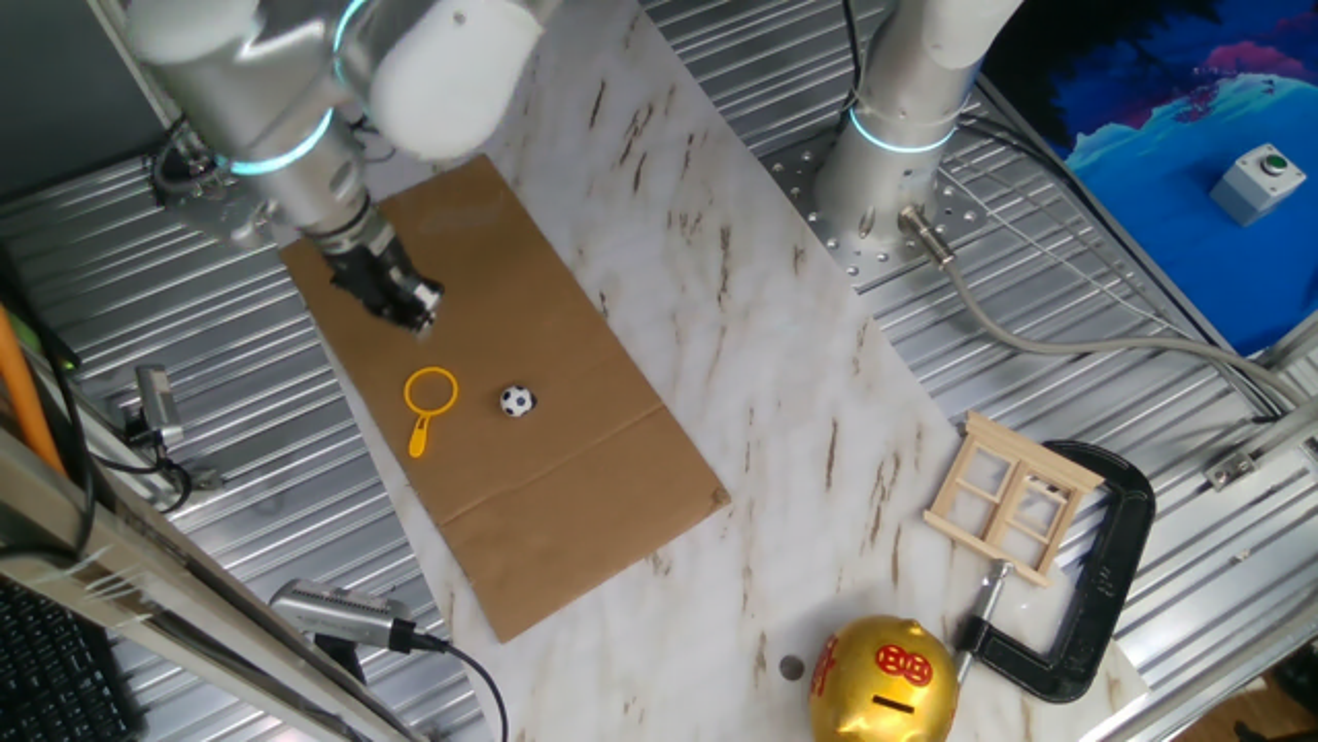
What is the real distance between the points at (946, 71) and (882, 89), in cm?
7.3
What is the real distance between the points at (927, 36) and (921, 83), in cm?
6.7
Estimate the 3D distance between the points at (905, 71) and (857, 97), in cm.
9.2
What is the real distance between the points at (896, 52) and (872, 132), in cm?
11.4
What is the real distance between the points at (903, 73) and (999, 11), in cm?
11.0
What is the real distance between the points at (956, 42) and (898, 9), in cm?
6.7
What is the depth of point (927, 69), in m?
0.969
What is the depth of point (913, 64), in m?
0.972
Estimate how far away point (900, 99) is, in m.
1.015
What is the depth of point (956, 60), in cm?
96.1
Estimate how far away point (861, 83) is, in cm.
105.2
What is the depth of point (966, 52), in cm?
95.5
